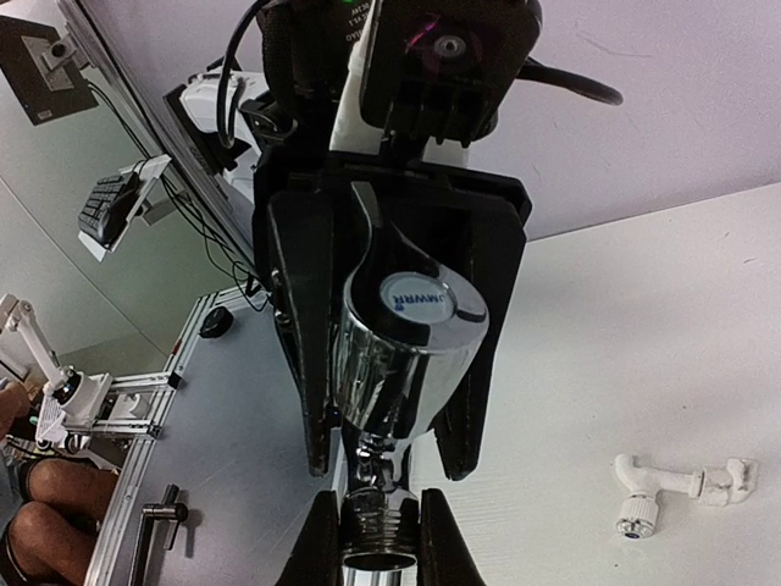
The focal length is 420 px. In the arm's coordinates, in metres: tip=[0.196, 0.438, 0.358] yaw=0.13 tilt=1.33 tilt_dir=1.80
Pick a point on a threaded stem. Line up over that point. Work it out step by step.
Threaded stem: pixel (372, 531)
Going straight down, the gripper lands at: (390, 504)
Error right in the image: about 0.000 m
Error up in the image: about -0.010 m
Image right, in the arm's axes = (cos(yaw), sin(yaw)) = (cos(0.13), sin(0.13)) = (0.992, 0.130)
Image up, in the arm's axes = (-sin(yaw), cos(yaw)) = (-0.130, 0.992)
Move = error right * image right + error up * image up = 0.000 * (0.992, 0.130) + (-0.010) * (-0.130, 0.992) = (0.001, -0.010) m
New position = tip + move = (0.196, 0.438) + (0.001, -0.010) = (0.197, 0.428) m
Distance to move = sqrt(0.001^2 + (-0.010)^2) = 0.010 m
Lined up before moving (within 0.02 m)? 0.010 < 0.02, so yes
